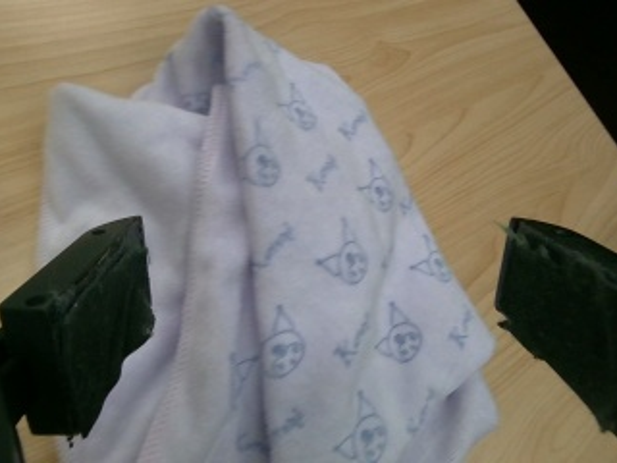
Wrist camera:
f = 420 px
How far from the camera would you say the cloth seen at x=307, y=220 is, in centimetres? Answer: approx. 18.7cm
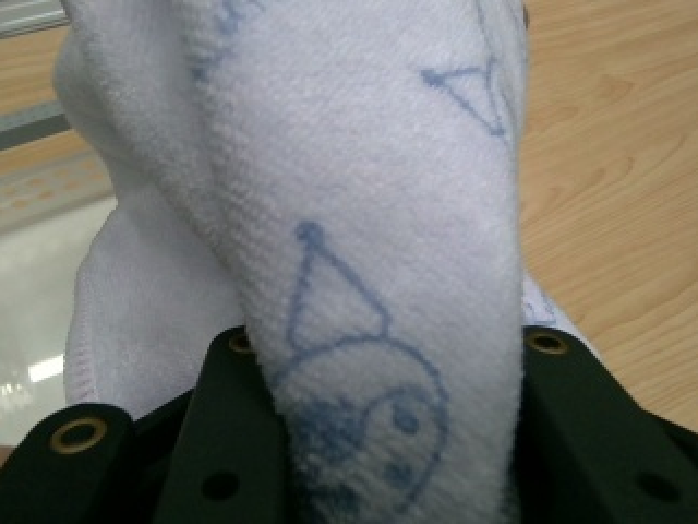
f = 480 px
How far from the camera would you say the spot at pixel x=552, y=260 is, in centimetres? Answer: approx. 36.6cm
